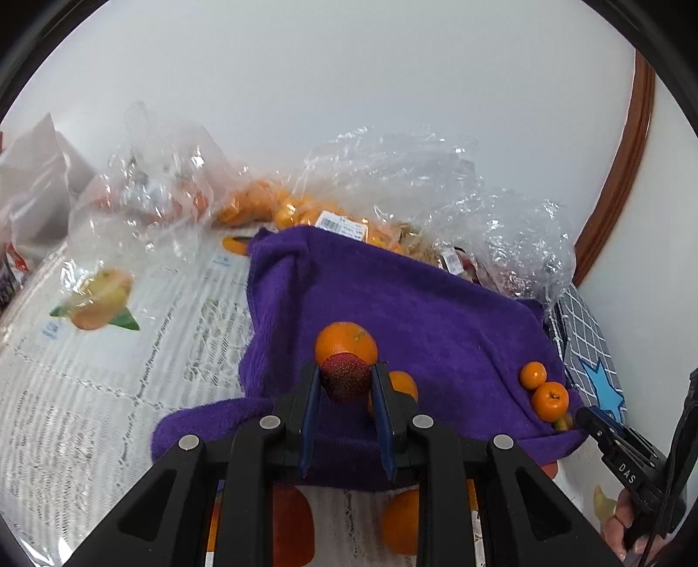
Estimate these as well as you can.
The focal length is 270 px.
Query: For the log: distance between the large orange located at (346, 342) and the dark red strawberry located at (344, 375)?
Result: 4.8 centimetres.
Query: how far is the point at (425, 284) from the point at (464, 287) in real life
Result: 5.4 centimetres.
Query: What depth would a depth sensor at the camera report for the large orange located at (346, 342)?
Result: 16.2 centimetres.
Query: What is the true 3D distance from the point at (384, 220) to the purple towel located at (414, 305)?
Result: 12.6 centimetres.
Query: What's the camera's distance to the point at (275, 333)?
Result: 14.9 centimetres.
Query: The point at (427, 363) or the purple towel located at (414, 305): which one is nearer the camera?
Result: The point at (427, 363).
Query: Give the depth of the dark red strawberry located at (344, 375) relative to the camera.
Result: 11.4 centimetres.
